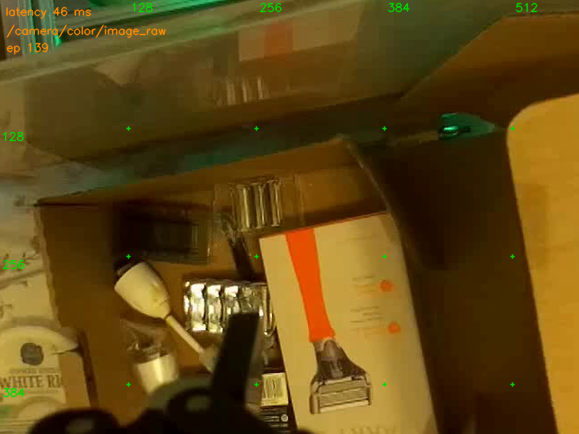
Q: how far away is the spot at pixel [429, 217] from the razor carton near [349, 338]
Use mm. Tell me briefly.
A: Somewhere around 109 millimeters.
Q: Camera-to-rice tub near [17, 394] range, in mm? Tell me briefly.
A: Looks like 607 millimeters.
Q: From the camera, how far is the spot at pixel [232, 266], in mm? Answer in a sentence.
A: I'd estimate 550 millimeters.
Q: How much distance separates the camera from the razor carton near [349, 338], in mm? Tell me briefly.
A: 485 millimeters, roughly.
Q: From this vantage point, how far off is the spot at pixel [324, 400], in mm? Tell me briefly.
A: Depth: 497 millimeters.
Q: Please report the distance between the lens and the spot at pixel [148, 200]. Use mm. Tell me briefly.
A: 568 millimeters or so.
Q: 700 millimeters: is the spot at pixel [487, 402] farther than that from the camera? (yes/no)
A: No
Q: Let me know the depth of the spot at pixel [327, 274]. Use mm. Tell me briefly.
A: 490 millimeters from the camera.
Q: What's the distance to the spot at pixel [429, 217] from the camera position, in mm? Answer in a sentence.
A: The camera is 494 millimeters from the spot at pixel [429, 217].
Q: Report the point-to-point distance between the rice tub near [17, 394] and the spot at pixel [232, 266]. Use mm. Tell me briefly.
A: ~242 millimeters
